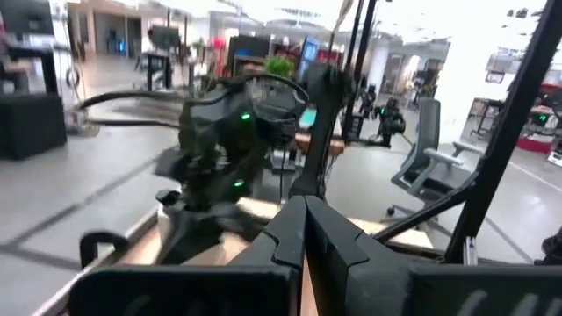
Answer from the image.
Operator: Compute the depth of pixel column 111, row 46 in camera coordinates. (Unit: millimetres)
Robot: 5085
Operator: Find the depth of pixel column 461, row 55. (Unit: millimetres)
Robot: 4628
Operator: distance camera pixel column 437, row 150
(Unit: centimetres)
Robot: 206.3
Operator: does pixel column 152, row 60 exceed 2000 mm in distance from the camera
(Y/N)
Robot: Y.
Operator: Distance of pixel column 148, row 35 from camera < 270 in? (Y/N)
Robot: Y.
